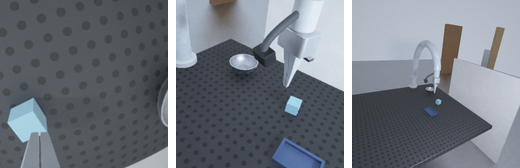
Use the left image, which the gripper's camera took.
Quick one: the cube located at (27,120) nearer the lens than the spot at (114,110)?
yep
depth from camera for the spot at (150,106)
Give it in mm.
272 mm
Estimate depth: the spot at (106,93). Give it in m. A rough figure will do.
0.24 m
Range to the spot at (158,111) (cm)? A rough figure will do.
24 cm
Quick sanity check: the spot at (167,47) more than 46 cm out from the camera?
nope
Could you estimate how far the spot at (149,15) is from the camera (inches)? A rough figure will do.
8 in
